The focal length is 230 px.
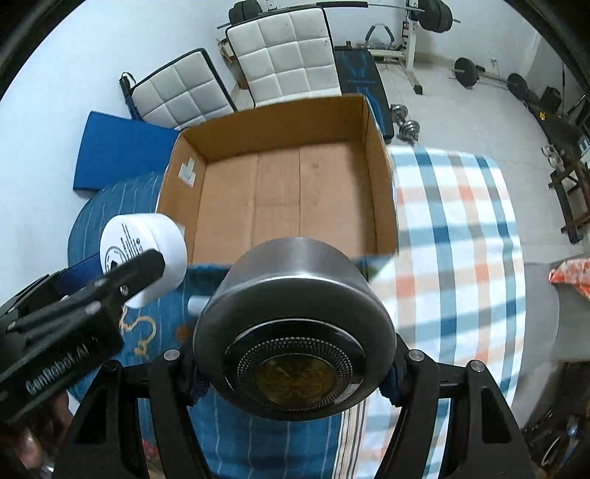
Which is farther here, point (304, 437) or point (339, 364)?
point (304, 437)

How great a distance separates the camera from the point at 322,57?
2.142 ft

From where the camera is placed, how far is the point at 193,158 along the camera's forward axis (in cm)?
38.0

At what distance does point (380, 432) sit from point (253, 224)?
40.4 cm

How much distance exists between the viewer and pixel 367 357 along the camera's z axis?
0.071m

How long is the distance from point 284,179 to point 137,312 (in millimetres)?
408

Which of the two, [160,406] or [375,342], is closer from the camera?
[160,406]

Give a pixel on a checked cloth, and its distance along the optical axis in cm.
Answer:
(454,235), 29.8 cm

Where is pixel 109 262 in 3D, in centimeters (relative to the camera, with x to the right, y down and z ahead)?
(-13.2, 0.9, 12.4)

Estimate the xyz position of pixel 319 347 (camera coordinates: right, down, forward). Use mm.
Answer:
(8, 31, 68)

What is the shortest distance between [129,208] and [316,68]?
33.65 inches

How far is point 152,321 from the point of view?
0.375 metres

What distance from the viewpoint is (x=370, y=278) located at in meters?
0.313

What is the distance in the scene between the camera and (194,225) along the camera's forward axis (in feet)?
1.283

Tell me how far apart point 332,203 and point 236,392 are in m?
0.316

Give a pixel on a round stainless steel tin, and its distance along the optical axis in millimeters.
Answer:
(295, 317), 68 millimeters

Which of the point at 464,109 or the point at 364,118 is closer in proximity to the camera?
the point at 364,118

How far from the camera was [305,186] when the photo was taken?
0.367m

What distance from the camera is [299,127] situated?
346 millimetres
